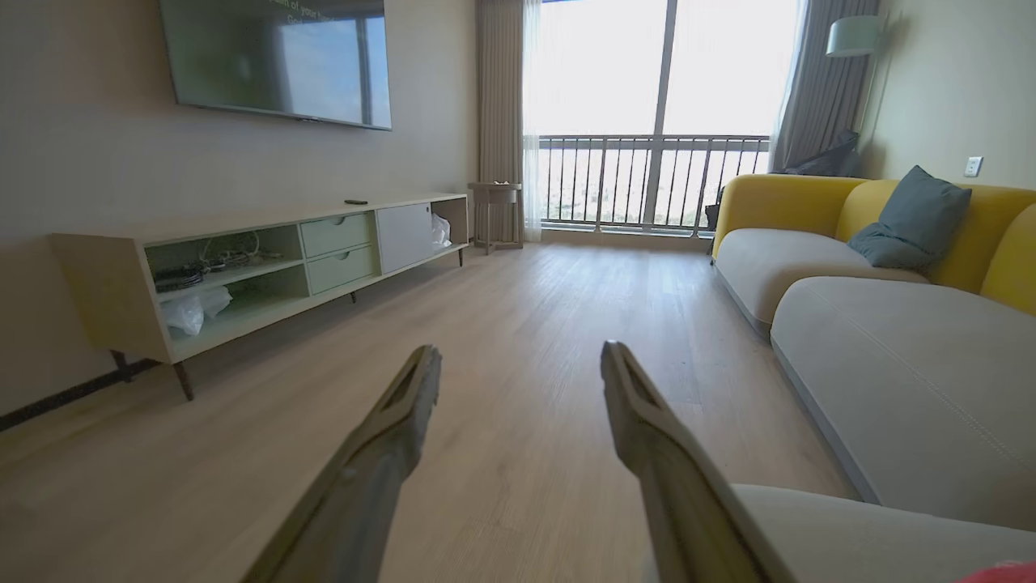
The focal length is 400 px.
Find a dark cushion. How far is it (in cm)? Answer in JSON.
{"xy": [914, 219], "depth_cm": 136.6}
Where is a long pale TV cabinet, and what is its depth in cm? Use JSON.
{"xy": [268, 258], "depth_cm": 147.5}
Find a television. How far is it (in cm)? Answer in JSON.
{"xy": [275, 61], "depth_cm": 157.2}
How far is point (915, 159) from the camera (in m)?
2.04
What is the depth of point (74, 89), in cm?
105.3
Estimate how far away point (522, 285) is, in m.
2.37
